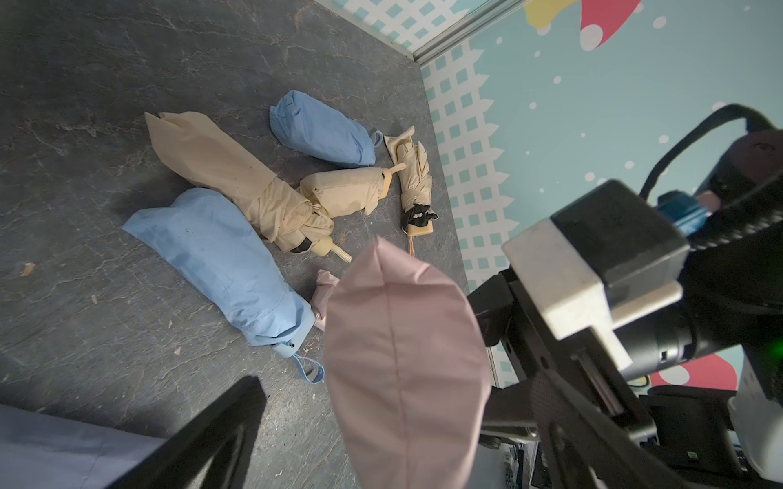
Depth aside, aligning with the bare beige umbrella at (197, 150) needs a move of 171 mm to the left and 45 mm up.
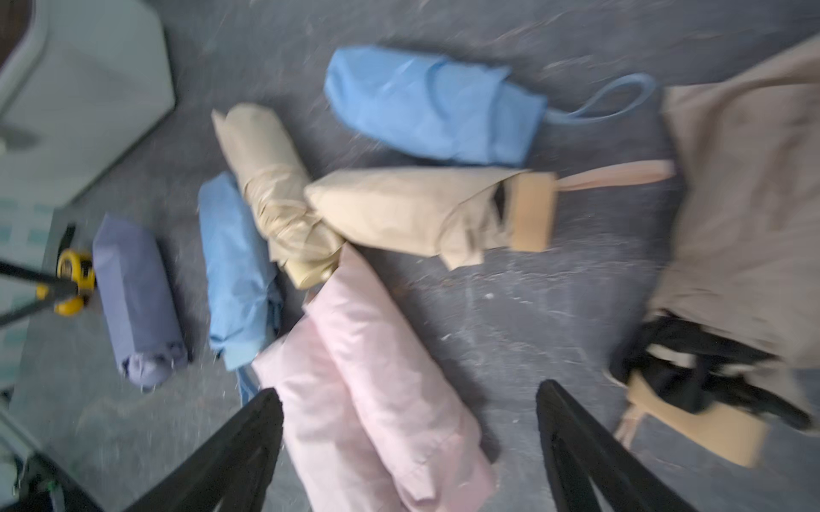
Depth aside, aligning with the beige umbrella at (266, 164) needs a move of 129 mm to the left and 34 mm up.
